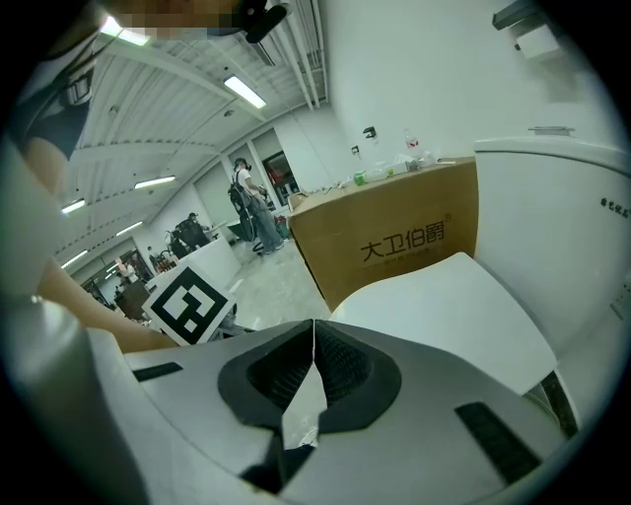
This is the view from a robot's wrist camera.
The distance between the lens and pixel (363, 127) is 1.587 m.
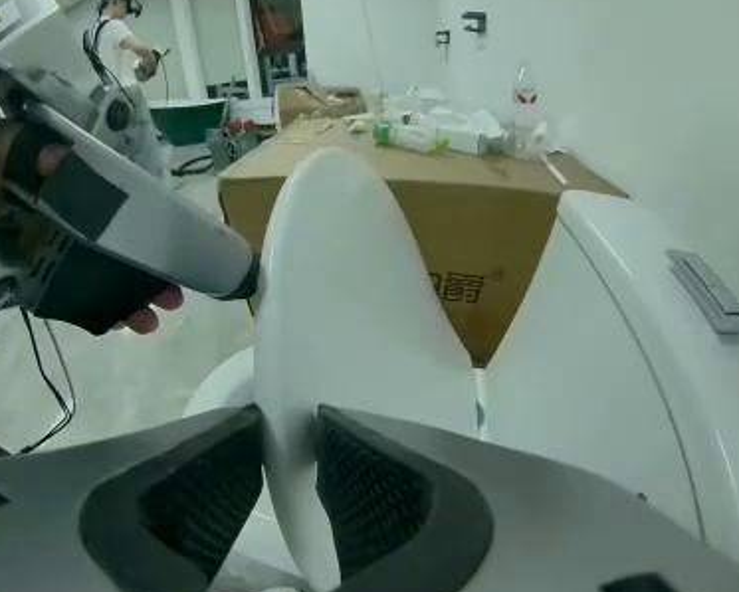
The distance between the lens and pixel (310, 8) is 2.522 m.
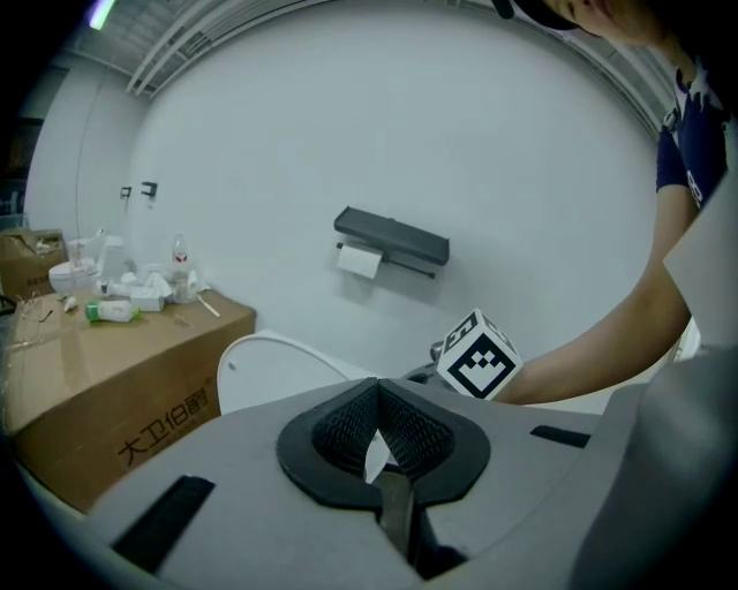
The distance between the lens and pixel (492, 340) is 0.143 m.
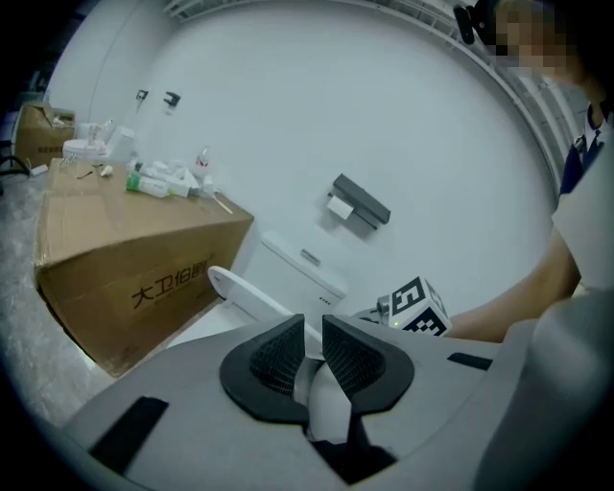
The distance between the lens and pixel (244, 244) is 0.795 m.
